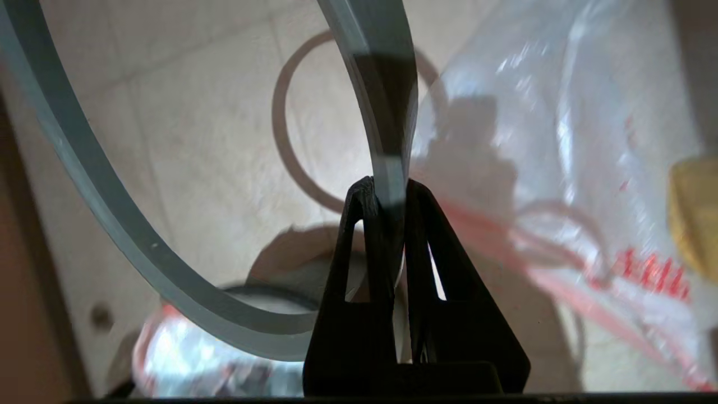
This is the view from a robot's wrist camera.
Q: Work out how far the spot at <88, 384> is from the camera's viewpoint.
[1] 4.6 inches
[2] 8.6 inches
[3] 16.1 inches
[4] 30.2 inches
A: 4
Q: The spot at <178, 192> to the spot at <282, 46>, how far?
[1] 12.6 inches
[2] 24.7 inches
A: 1
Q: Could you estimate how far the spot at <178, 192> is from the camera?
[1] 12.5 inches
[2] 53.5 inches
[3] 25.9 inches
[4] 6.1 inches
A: 3
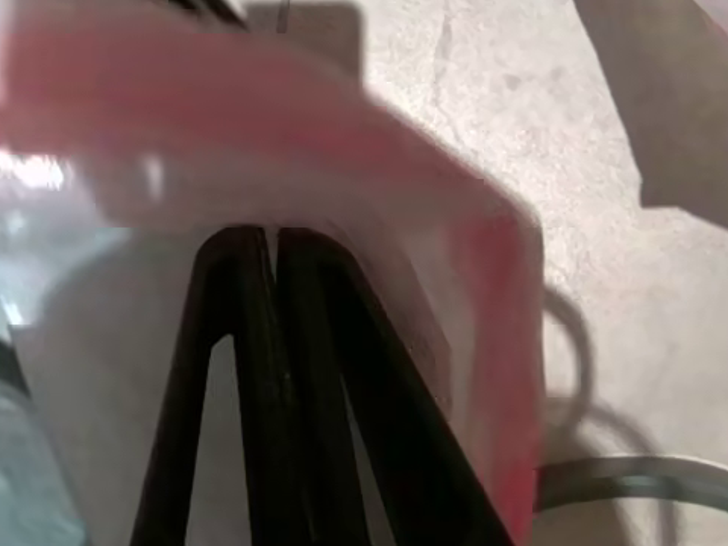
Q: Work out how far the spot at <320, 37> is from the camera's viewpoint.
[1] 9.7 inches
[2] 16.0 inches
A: 2
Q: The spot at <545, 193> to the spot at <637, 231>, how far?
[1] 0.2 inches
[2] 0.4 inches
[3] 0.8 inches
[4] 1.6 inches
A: 4
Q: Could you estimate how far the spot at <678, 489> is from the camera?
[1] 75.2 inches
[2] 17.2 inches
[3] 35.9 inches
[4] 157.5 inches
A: 2
